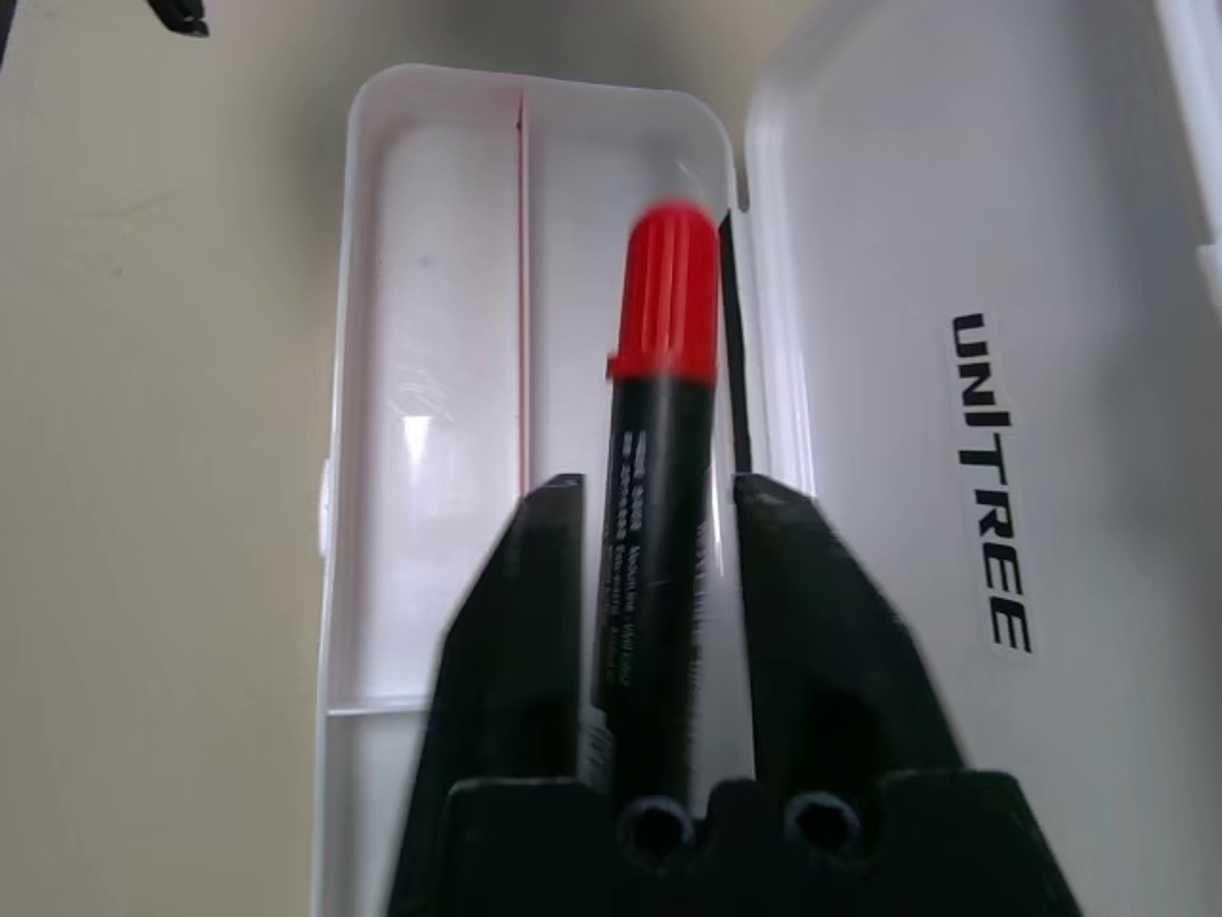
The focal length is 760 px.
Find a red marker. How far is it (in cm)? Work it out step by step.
Position in the image: (663, 367)
Edge pixels: (606, 505), (703, 509)
Span in pixels = √((703 − 606)² + (509 − 505)²) = 97 px
True span ≈ 1.6 cm
Distance = focal length × true span / span in pixels = 760 × 1.6 / 97 = 12.5 cm
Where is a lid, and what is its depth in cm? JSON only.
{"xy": [990, 339], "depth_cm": 11.9}
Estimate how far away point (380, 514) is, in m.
0.154
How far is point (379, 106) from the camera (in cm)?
17.7
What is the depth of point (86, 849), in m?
0.134
